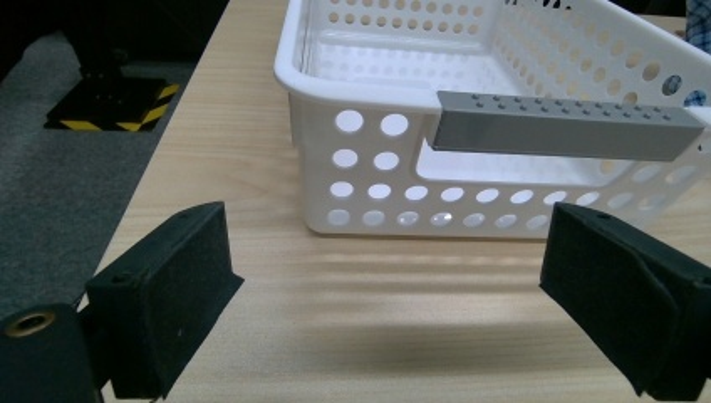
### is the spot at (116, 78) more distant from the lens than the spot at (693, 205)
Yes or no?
yes

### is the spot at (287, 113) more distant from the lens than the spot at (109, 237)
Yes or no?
no

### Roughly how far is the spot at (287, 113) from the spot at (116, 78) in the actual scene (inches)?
54.7 inches

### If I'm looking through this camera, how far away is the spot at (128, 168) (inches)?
42.9 inches

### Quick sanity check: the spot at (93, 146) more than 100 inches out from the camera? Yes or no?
no

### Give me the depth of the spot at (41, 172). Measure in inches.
41.0 inches

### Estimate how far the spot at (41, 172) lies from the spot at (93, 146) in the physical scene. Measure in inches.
6.1 inches

